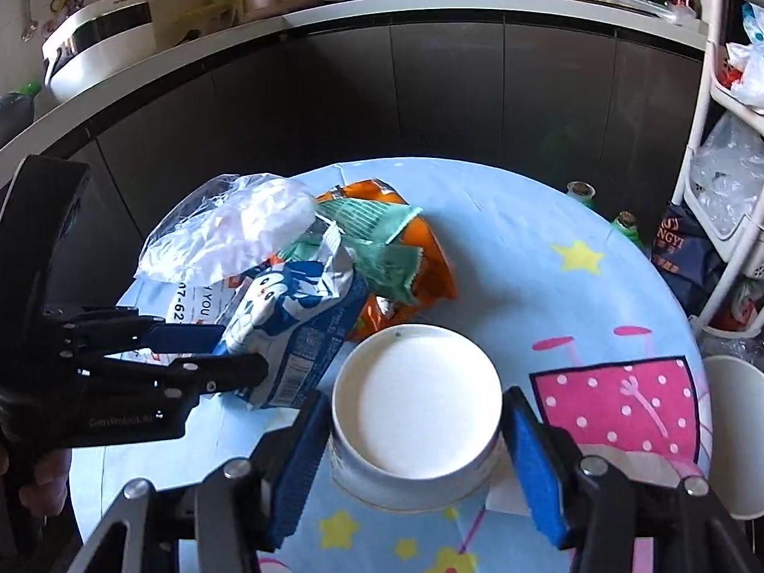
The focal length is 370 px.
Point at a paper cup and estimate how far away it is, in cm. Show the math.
Location: (417, 396)
Edges: (332, 416), (499, 420)
Apparent span = √((499 - 332)² + (420 - 416)²) = 167 px
True span ≈ 4.8 cm
Distance = focal length · true span / apparent span = 370 · 4.8 / 167 = 10.6 cm
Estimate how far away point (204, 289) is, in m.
0.27
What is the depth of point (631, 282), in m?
0.28
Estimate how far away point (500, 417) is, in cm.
10.5
